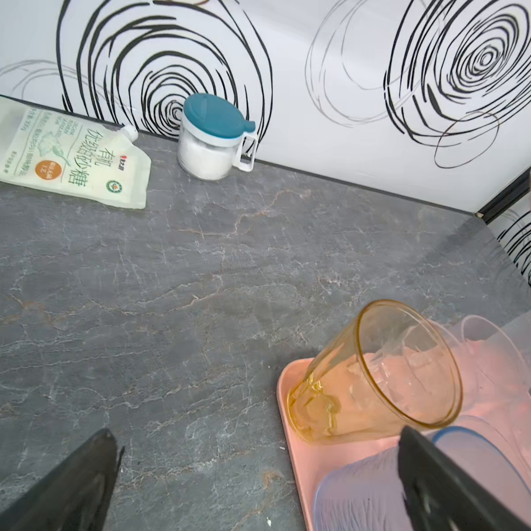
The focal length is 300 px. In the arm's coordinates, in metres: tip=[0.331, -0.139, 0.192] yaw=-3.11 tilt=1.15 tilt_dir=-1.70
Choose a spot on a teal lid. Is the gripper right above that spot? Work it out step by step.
Teal lid: pixel (212, 114)
Where the gripper would land: (170, 490)
Gap right in the image ~ -0.023 m (measured parallel to the ground, though from here the point appears right of the landing spot)
Gap up in the image ~ 0.381 m
Image right, in the arm's axes = (cos(yaw), sin(yaw)) = (cos(-3.11), sin(-3.11)) = (-1.000, -0.032)
Image up, in the arm's axes = (-sin(yaw), cos(yaw)) = (0.032, -1.000)
Move = gap right * image right + gap up * image up = -0.023 * (-1.000, -0.032) + 0.381 * (0.032, -1.000) = (0.035, -0.380) m
Target = tip + move = (0.331, -0.139) + (0.035, -0.380) = (0.366, -0.519) m
Length of the move = sqrt(0.035**2 + (-0.380)**2) = 0.382 m
Lined up (within 0.02 m)? 0.382 >= 0.02, so no
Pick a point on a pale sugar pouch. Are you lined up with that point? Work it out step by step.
Pale sugar pouch: pixel (10, 141)
Where the gripper would land: (170, 490)
Gap right in the image ~ -0.234 m
Gap up in the image ~ 0.307 m
Image right, in the arm's axes = (cos(yaw), sin(yaw)) = (cos(-3.11), sin(-3.11)) = (-1.000, -0.032)
Image up, in the arm's axes = (-sin(yaw), cos(yaw)) = (0.032, -1.000)
Move = gap right * image right + gap up * image up = -0.234 * (-1.000, -0.032) + 0.307 * (0.032, -1.000) = (0.244, -0.300) m
Target = tip + move = (0.331, -0.139) + (0.244, -0.300) = (0.575, -0.439) m
Length of the move = sqrt(0.244**2 + (-0.300)**2) = 0.387 m
Lined up (within 0.02 m)? 0.387 >= 0.02, so no
